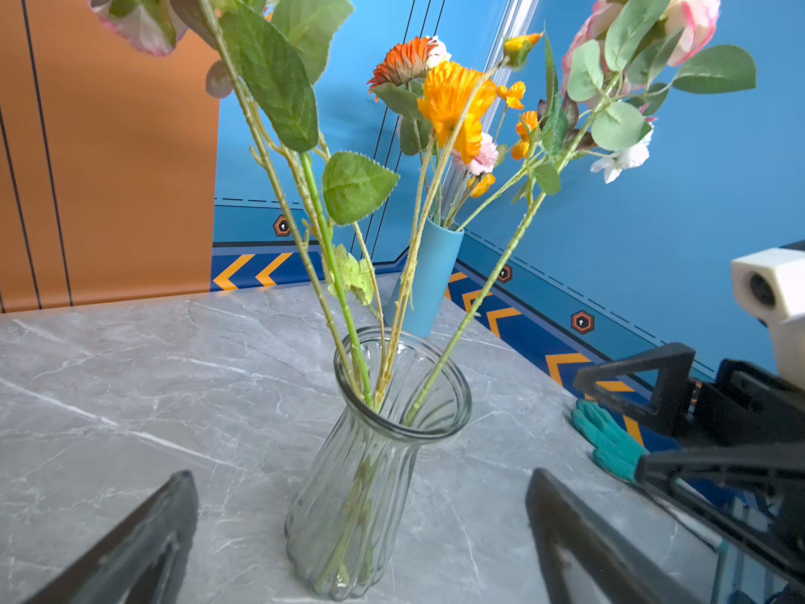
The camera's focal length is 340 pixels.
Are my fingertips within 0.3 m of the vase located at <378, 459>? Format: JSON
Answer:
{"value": true}
